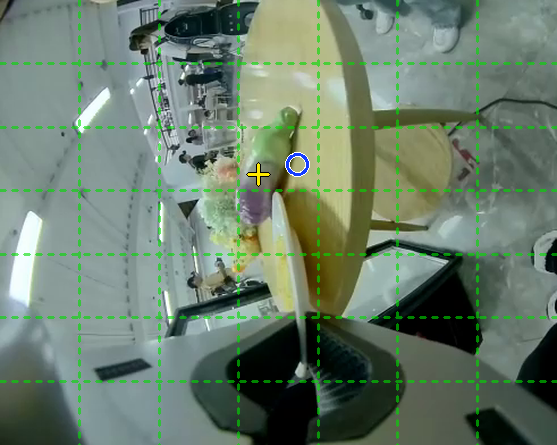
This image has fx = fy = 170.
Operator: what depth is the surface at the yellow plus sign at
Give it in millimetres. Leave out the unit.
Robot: 149
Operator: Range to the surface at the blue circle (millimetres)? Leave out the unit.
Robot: 129
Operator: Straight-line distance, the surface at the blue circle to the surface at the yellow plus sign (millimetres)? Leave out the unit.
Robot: 38
